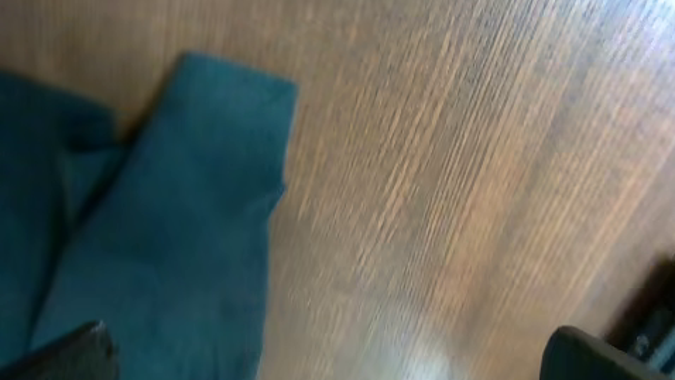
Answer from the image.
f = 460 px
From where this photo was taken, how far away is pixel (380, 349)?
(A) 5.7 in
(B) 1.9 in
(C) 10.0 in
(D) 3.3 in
C
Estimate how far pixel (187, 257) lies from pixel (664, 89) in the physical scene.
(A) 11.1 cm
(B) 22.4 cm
B
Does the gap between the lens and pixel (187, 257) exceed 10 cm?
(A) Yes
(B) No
A
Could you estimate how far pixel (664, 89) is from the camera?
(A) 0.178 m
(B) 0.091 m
A
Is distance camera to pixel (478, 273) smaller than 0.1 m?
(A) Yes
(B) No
B
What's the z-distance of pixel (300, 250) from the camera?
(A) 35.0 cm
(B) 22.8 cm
B
